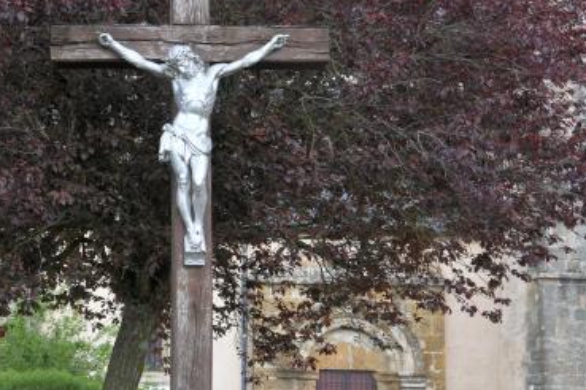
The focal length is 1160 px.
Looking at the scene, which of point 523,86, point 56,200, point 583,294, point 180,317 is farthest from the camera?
point 583,294

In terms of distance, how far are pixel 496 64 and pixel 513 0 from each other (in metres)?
0.46

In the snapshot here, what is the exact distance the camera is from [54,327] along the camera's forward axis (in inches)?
589

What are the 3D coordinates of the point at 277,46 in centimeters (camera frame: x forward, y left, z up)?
(657, 9, 83)

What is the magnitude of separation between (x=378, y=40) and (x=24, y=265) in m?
3.21

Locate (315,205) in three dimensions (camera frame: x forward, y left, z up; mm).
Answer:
(8384, -158, -75)

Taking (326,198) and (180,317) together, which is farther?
(326,198)

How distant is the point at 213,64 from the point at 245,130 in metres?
1.32

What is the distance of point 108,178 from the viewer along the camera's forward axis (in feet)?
26.2

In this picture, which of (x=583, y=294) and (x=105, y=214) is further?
(x=583, y=294)

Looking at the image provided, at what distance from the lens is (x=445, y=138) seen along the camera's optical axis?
7.84 m

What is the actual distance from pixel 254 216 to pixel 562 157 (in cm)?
233

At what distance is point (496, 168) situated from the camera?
7.88 m

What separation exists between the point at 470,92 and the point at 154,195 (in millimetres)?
2401

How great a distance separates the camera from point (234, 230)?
8616mm

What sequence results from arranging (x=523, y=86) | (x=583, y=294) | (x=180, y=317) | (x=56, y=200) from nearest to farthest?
(x=180, y=317) → (x=56, y=200) → (x=523, y=86) → (x=583, y=294)

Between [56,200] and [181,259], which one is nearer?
[181,259]

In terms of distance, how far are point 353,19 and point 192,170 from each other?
222cm

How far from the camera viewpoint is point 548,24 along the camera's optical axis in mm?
8491

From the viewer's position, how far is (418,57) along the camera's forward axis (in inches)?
314

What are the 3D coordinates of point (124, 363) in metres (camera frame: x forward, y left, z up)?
(9.64, 1.42, -1.43)

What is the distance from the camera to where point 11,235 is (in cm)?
826

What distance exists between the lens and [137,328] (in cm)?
966
